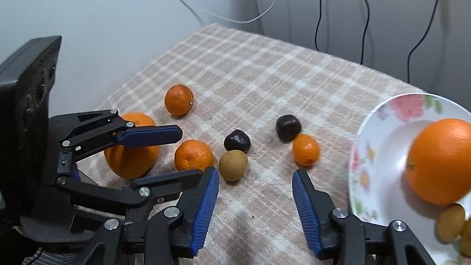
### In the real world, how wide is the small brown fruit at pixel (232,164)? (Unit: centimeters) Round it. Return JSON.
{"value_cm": 2}

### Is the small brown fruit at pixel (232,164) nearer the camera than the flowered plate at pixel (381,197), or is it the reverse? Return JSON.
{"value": "flowered plate"}

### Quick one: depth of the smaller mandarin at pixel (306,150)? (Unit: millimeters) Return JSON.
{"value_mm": 166}

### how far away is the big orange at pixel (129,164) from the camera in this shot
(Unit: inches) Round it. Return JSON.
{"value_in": 7}

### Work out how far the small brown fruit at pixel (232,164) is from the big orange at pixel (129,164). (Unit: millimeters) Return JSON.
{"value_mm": 105}

